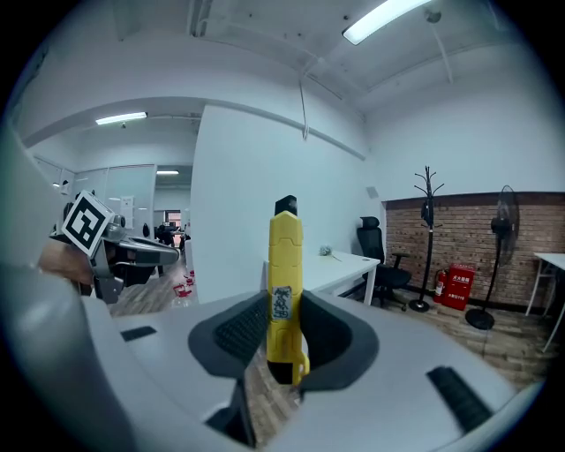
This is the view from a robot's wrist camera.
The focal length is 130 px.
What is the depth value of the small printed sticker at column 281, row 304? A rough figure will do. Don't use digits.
Ten centimetres.
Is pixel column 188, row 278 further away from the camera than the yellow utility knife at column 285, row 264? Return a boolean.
True
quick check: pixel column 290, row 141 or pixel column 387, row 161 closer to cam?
Pixel column 290, row 141.
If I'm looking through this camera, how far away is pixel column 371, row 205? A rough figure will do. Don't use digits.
Two hundred eight centimetres.
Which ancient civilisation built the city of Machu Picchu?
Machu Picchu was built by the Inca civilisation in the fifteenth century.
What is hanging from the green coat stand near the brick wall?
The coat stand is black, not green.
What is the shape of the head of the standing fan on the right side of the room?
Round.
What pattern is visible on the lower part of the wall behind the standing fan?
A brick pattern.
